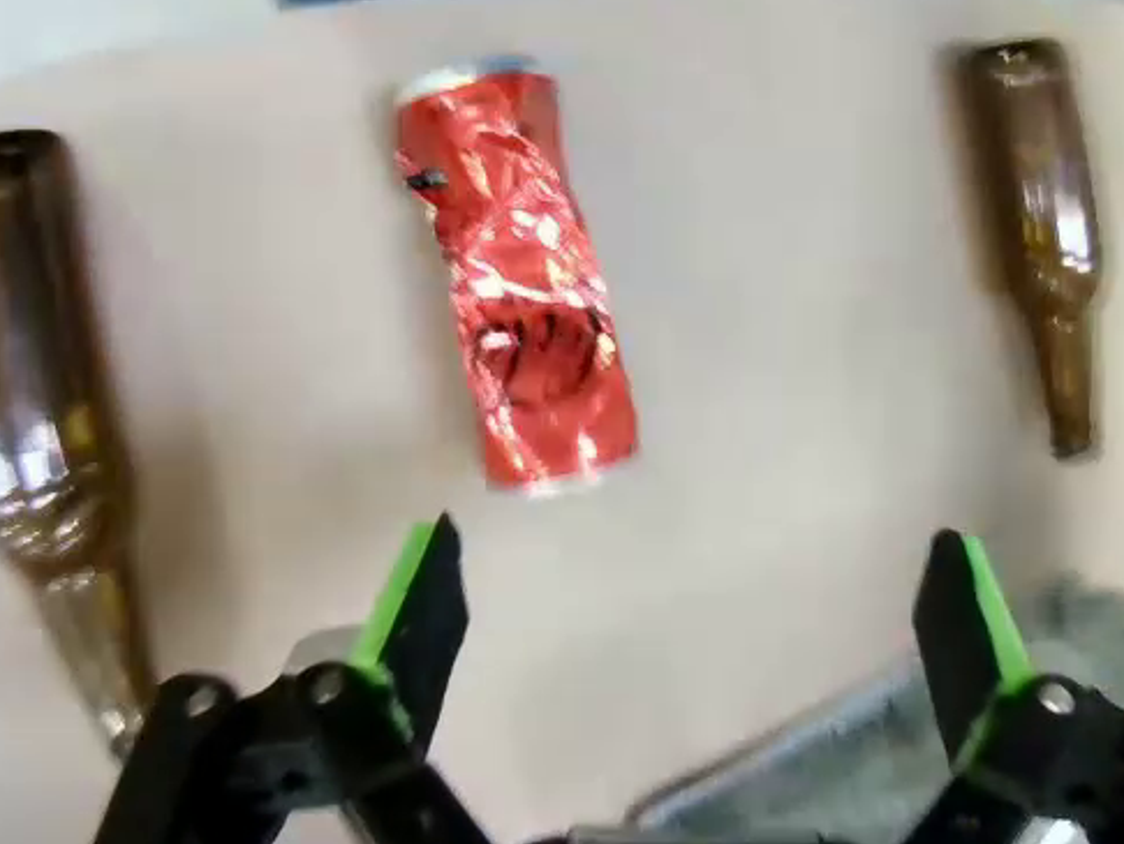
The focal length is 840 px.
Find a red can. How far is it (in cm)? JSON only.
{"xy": [482, 160], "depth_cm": 22.7}
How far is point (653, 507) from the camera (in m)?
0.30
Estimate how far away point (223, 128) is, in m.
0.24
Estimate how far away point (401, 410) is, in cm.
26.7
